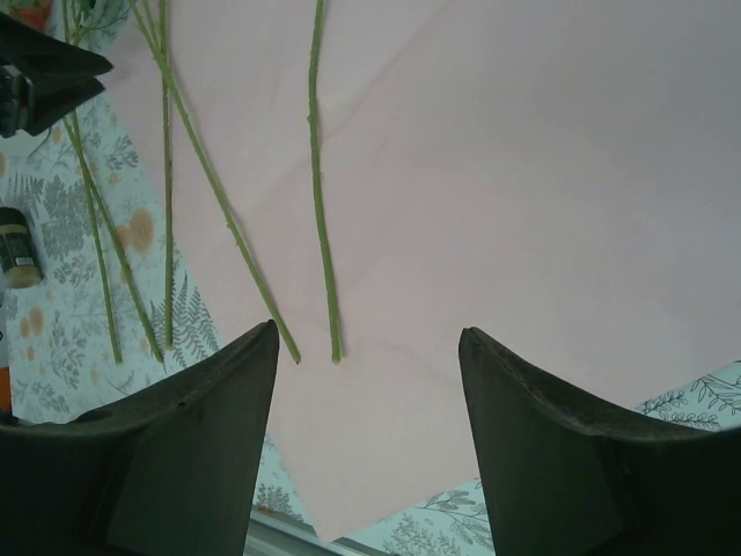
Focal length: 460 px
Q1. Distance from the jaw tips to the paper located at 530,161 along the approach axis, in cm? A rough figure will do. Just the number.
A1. 14

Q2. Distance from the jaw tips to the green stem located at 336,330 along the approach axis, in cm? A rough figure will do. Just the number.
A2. 11

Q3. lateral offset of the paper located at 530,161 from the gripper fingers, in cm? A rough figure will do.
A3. 9 right

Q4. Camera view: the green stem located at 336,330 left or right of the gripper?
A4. left

